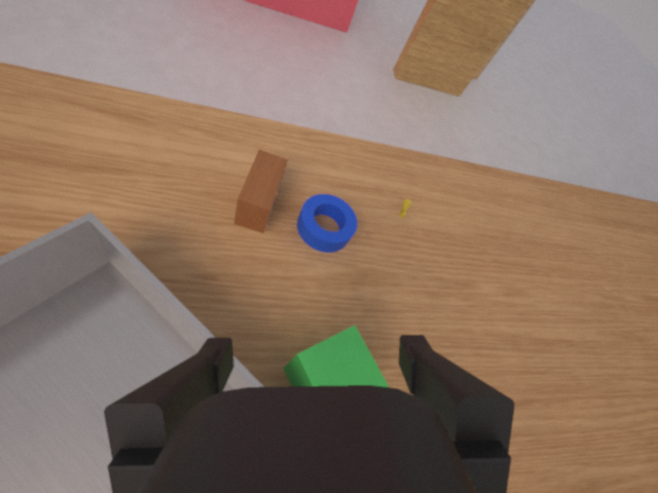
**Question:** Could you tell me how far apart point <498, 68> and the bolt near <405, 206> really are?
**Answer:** 8.6 ft.

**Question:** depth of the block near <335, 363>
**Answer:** 0.7 ft.

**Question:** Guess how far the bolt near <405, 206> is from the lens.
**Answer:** 1.2 ft.

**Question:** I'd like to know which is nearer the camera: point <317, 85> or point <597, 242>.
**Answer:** Point <597, 242>.

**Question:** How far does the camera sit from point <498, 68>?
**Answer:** 7.8 ft.

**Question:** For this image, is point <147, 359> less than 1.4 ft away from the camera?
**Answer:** Yes.

